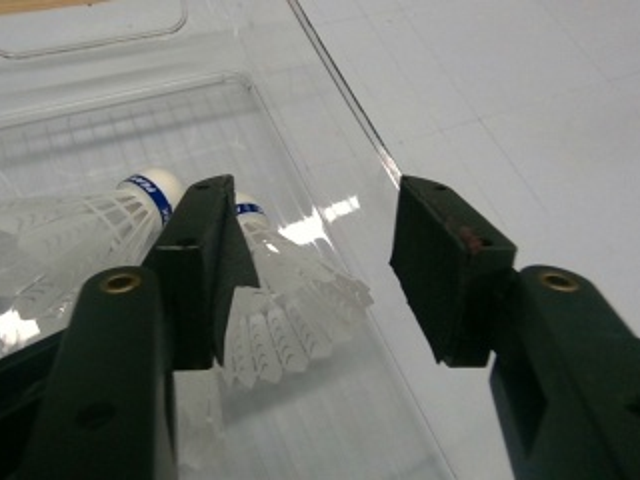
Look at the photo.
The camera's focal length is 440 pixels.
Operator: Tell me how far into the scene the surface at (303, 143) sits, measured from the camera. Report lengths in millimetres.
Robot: roughly 244 mm
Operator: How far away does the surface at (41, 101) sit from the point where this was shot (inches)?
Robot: roughly 8.6 in
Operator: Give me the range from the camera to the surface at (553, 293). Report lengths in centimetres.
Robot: roughly 7.6 cm
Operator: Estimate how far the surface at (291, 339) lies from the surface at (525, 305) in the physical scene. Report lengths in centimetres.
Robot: roughly 12.7 cm
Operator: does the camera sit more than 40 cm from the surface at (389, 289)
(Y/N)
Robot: N
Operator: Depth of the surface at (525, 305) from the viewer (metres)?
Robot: roughly 0.077 m
